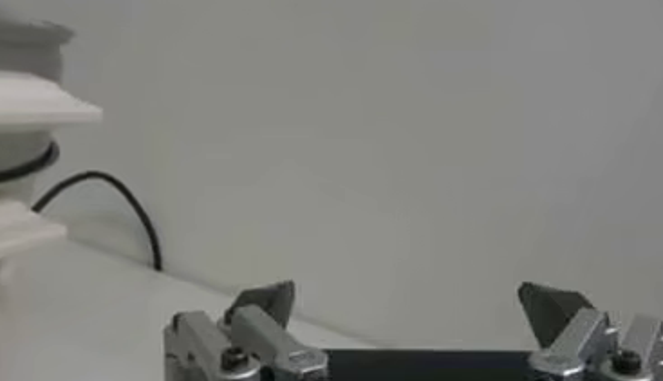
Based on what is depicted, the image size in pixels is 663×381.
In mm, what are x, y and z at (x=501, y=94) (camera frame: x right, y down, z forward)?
(143, -80, 482)

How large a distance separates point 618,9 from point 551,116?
0.10 metres

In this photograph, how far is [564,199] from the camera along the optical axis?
1.557ft

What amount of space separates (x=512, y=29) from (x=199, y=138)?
30.9 centimetres

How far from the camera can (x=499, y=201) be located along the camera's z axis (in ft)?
1.62

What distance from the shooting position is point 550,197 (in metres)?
0.48

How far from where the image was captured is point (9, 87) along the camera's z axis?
251 mm

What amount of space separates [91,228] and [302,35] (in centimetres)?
30.2

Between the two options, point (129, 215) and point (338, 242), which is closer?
point (338, 242)

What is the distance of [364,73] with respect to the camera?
522 millimetres

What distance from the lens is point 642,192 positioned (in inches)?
17.83

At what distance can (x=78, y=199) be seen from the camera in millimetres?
640

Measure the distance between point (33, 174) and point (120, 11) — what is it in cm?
34.2

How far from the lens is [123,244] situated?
62.4 centimetres

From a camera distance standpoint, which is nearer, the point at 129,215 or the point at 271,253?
the point at 271,253

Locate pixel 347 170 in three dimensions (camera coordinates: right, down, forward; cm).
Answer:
(1.6, -1.9, 53.7)

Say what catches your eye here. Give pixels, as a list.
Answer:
- black cord [132, 199]

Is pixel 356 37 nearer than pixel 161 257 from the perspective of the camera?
Yes
